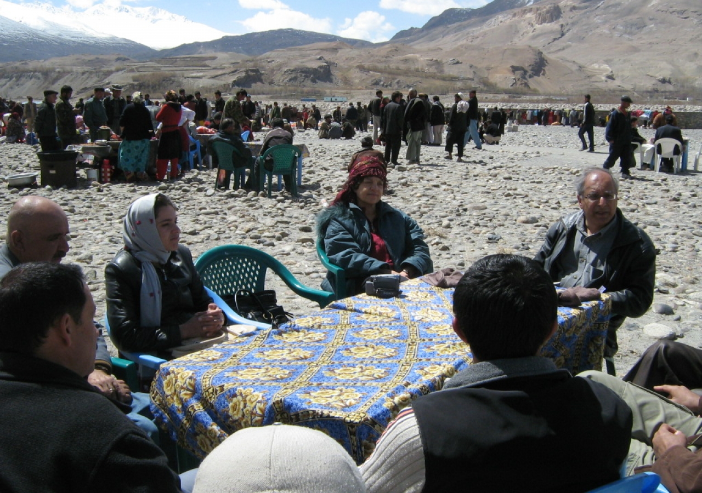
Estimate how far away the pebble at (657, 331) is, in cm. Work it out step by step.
Opposite edges: (642, 331), (675, 331)
Real size ≈ 25.4 cm
Apparent size = 675 - 642 = 33 px
Focal length ≈ 610 px
Distance = focal length · real size / apparent size = 610 · 25.4 / 33 = 469.5 cm
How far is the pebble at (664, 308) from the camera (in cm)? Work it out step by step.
Opposite edges: (652, 308), (673, 310)
Real size ≈ 17.7 cm
Apparent size = √((673 - 652)² + (310 - 308)²) = 21 px
Distance = focal length · real size / apparent size = 610 · 17.7 / 21 = 514.1 cm
